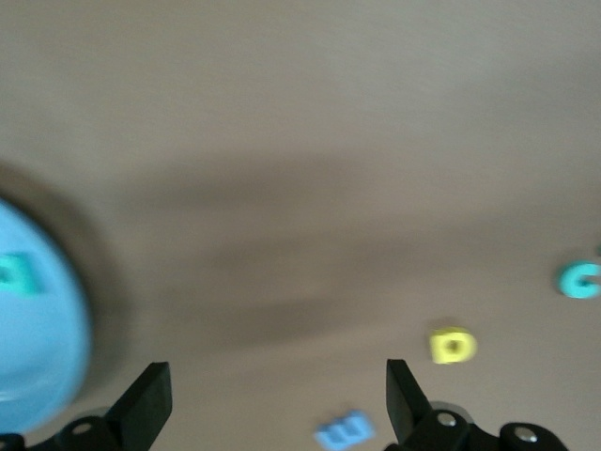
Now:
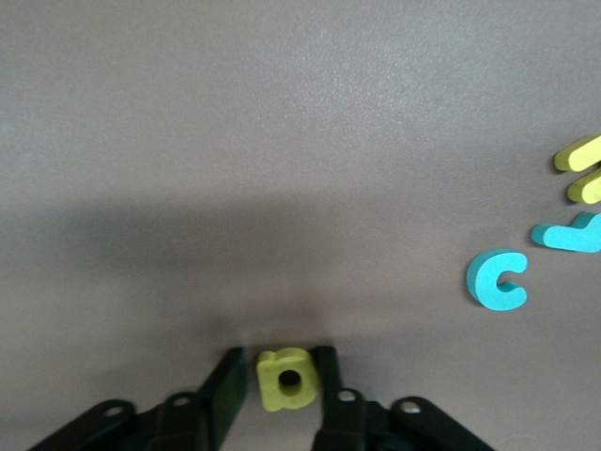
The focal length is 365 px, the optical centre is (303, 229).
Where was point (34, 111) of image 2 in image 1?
[295, 207]
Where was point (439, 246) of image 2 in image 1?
[536, 261]
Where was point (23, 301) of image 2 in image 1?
[286, 312]
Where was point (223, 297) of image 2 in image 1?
[403, 301]
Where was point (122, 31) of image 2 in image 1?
[346, 158]
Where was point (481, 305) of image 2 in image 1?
[565, 295]
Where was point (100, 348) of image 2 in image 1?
[330, 335]
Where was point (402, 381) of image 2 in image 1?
[512, 342]
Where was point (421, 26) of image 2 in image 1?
[526, 134]
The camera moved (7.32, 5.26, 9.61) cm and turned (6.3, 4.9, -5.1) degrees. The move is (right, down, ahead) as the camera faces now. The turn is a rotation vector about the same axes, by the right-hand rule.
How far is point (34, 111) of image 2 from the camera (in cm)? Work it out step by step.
In image 1: (295, 207)
Lens distortion: small
With the camera's turn undone = (295, 207) rotated by (-6.3, -4.9, 5.1) degrees = (264, 245)
Parallax in x = 264 - 34 = 230 px
Pixels from centre = 264 - 303 = -39 px
Depth = (focal length * move right - pixels from centre * move ahead) / parallax = (365 * 7.32 - (-39) * 9.61) / 230 = (2671.8 - (-374.79)) / 230 = 3046.59 / 230 = 13.2 cm
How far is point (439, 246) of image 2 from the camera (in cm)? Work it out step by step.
In image 1: (536, 261)
Lens distortion: small
With the camera's turn undone = (536, 261) rotated by (-6.3, -4.9, 5.1) degrees = (493, 318)
Parallax in y = 318 - 246 = 72 px
Pixels from centre = 318 - 229 = 89 px
Depth = (focal length * move down - pixels from centre * move ahead) / parallax = (365 * 5.26 - 89 * 9.61) / 72 = (1919.9 - 855.29) / 72 = 1064.61 / 72 = 14.8 cm
